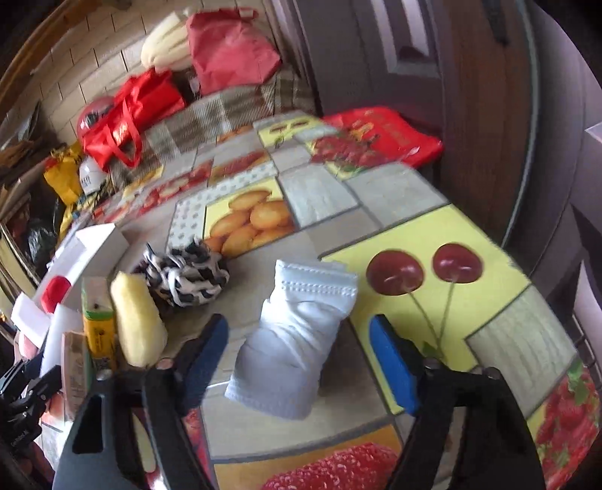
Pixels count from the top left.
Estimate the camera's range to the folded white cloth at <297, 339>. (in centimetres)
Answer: 10.2 centimetres
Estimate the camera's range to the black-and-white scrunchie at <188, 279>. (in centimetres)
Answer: 14.2 centimetres
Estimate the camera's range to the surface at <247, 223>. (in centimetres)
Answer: 22.8 centimetres
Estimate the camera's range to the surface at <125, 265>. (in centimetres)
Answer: 24.9 centimetres
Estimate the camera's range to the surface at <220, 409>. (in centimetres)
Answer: 10.9 centimetres
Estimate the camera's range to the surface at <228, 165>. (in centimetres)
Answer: 36.1 centimetres
